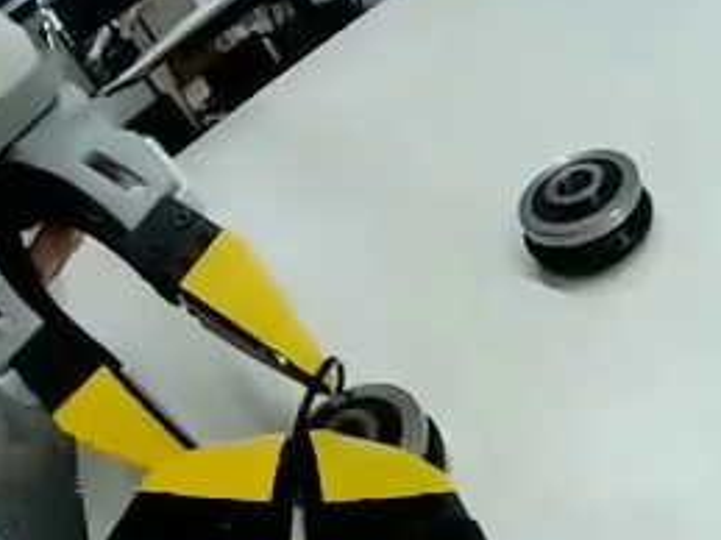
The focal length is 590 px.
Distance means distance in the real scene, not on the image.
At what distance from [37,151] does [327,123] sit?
0.28m

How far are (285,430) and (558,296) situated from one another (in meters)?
0.10

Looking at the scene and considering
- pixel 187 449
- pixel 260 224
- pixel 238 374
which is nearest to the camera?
pixel 187 449

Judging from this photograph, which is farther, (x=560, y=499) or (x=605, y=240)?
(x=605, y=240)

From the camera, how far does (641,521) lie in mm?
109

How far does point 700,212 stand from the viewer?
161 millimetres

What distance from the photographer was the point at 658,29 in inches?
10.04

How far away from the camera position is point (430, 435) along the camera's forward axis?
0.491 feet

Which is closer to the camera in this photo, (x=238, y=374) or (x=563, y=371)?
(x=563, y=371)

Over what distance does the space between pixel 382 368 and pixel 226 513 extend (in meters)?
0.12

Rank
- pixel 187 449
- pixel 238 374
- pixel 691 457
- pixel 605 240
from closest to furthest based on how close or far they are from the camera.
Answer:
pixel 691 457
pixel 187 449
pixel 605 240
pixel 238 374

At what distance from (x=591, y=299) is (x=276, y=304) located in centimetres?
9.0

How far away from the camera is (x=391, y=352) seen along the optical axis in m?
0.20

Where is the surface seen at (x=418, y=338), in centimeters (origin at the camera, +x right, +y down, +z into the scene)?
(2.0, 2.3, 19.6)

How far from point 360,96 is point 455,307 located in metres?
0.27

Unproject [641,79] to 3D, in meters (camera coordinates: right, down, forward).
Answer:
(0.129, -0.078, 0.233)

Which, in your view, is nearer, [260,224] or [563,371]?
[563,371]

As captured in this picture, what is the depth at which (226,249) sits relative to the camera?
0.15 metres

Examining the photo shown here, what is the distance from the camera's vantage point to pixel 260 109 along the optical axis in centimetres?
55.9

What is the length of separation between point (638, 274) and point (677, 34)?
0.15 metres

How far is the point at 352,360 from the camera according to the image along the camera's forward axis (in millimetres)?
205

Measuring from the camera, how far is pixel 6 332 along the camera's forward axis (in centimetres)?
14.2

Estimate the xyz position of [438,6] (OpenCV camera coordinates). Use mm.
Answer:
(78, -241, 508)
